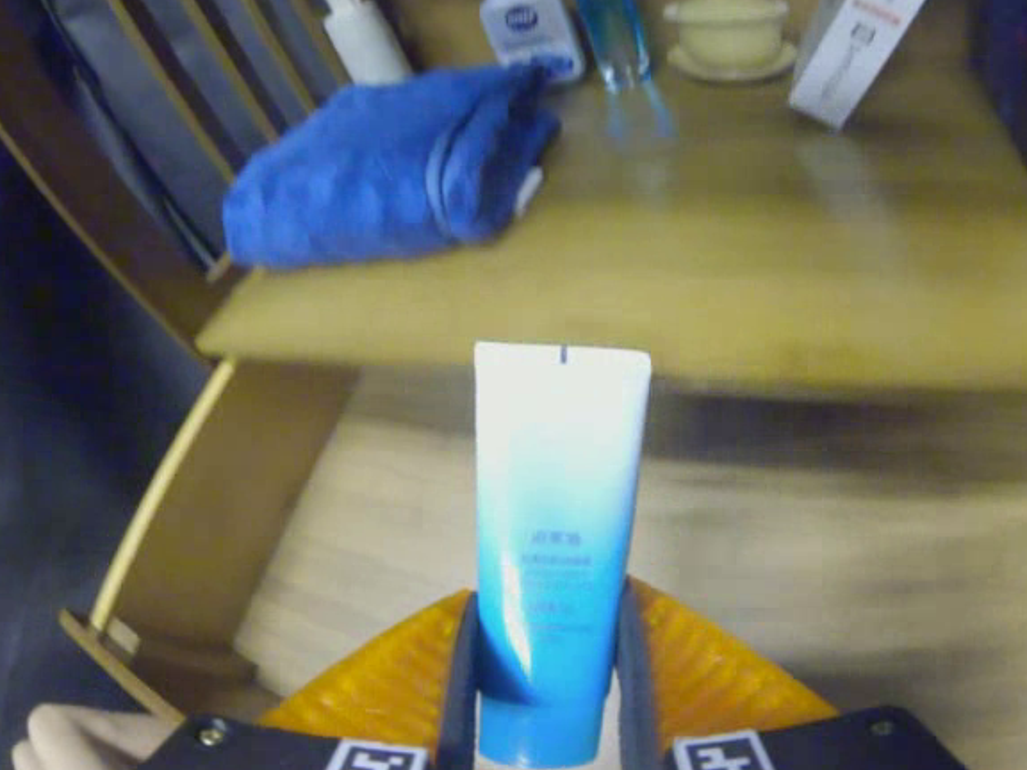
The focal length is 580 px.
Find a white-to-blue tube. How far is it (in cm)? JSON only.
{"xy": [557, 393], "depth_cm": 11.5}
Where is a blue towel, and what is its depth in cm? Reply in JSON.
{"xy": [389, 179], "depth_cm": 23.3}
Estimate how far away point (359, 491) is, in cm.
33.4
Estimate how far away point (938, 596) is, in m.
0.210
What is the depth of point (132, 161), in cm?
49.2
